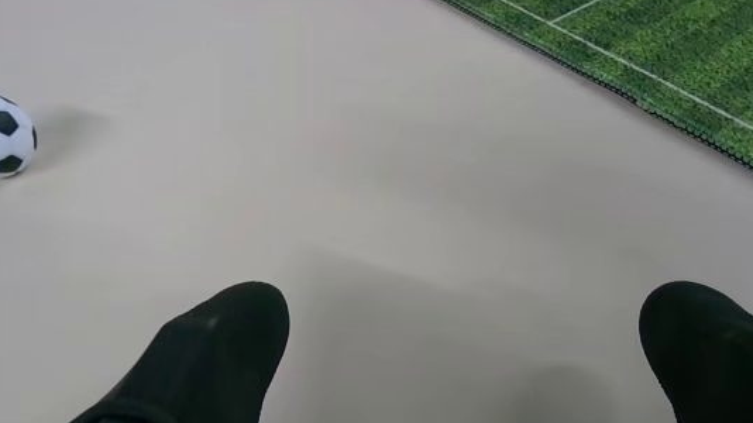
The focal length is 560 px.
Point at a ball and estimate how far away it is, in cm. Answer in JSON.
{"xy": [0, 134], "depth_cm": 15.8}
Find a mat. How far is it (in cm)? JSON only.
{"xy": [708, 54], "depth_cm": 19.1}
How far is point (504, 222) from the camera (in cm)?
14.5
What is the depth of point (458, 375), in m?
0.117
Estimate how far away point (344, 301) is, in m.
0.130
